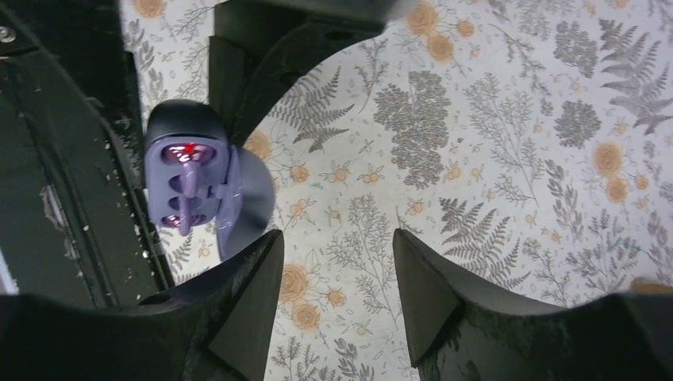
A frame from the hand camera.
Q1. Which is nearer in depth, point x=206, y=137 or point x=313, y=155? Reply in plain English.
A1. Point x=206, y=137 is closest.

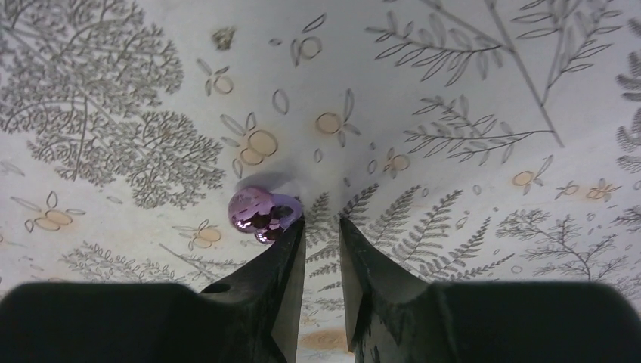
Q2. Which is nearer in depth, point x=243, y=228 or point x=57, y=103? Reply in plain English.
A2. Point x=57, y=103 is closest.

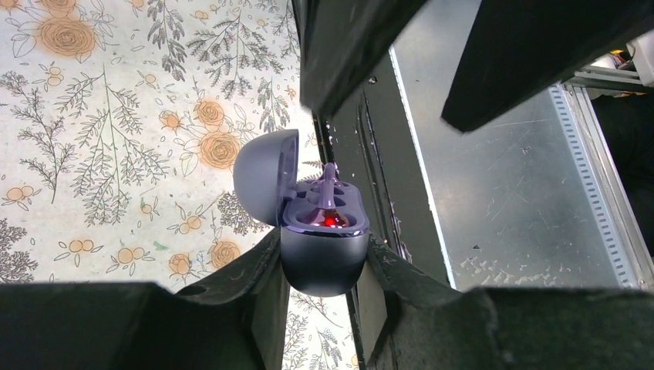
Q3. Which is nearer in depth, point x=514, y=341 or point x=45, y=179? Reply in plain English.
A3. Point x=514, y=341 is closest.

